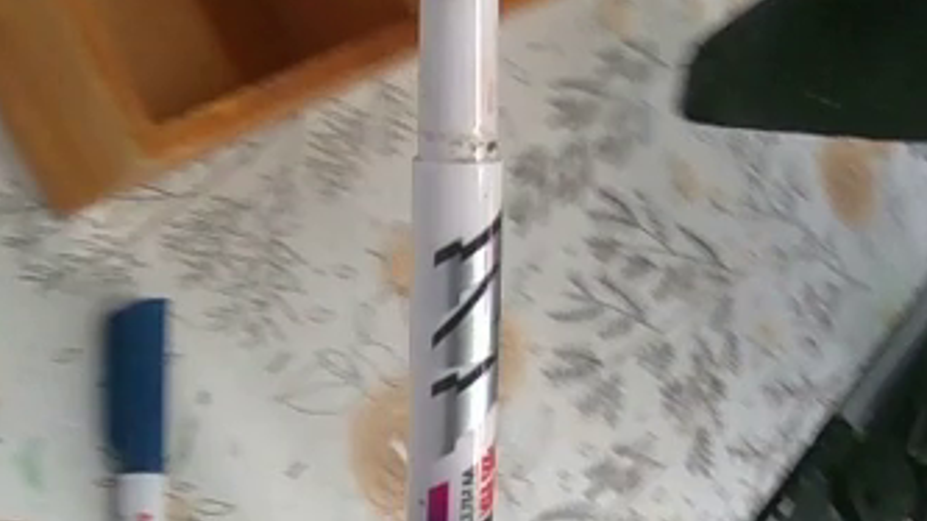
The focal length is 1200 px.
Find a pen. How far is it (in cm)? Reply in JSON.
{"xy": [455, 171], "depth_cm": 12.5}
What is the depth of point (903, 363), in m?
0.512
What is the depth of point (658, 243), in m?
0.418
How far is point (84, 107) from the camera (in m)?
0.247
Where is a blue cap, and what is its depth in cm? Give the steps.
Location: (135, 324)
Edges: (133, 472), (137, 302)
Span in pixels = sqrt((137 - 133)^2 + (472 - 302)^2) = 170 px
Actual span: about 4.0 cm
Distance from the camera = focal length * actual span / span in pixels = 1200 * 4.0 / 170 = 28.2 cm
